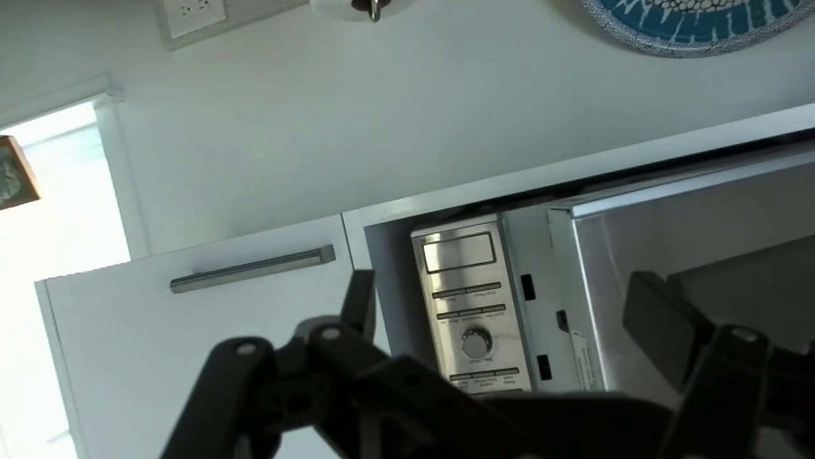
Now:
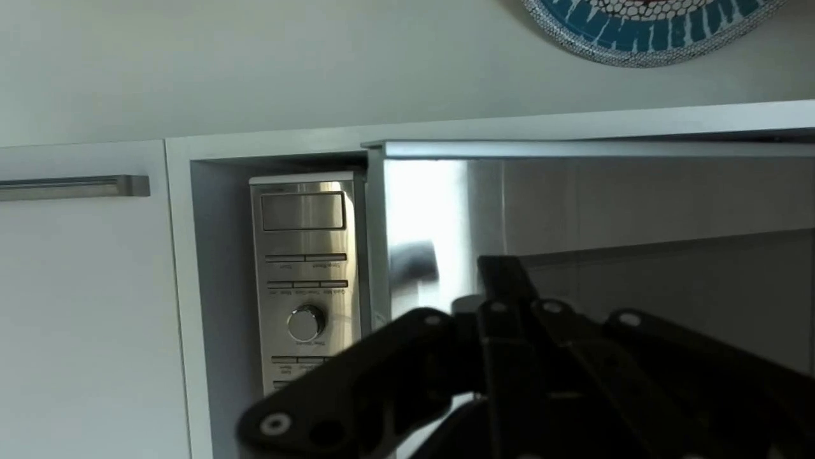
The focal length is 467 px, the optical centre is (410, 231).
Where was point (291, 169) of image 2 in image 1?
[438, 218]
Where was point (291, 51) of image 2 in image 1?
[389, 107]
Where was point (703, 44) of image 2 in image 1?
[787, 18]
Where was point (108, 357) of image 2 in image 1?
hidden
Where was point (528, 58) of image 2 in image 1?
[607, 69]
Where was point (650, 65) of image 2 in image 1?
[733, 50]
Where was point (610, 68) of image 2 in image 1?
[691, 61]
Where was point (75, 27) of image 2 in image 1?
[210, 123]
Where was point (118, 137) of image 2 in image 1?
[256, 207]
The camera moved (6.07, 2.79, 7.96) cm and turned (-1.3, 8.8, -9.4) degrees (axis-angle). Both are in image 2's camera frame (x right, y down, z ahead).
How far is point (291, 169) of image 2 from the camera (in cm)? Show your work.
In image 1: (438, 218)
Lens distortion: small
Without the rotation = (438, 218) rotated by (1.3, -8.8, 9.4) degrees = (369, 206)
Shift in x = 369 - 291 = 78 px
Pixels from centre = 369 - 410 = -41 px
Depth = (focal length · move right - pixels from centre · move ahead) / shift = (467 · 6.07 - (-41) · 7.96) / 78 = (2834.69 - (-326.36)) / 78 = 3161.05 / 78 = 40.5 cm
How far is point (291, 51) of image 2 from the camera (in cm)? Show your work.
In image 1: (389, 107)
Lens distortion: small
Without the rotation = (389, 107) rotated by (1.3, -8.8, 9.4) degrees = (338, 86)
Shift in x = 338 - 291 = 47 px
Pixels from centre = 338 - 410 = -72 px
Depth = (focal length · move right - pixels from centre · move ahead) / shift = (467 · 6.07 - (-72) · 7.96) / 47 = (2834.69 - (-573.12)) / 47 = 3407.81 / 47 = 72.5 cm
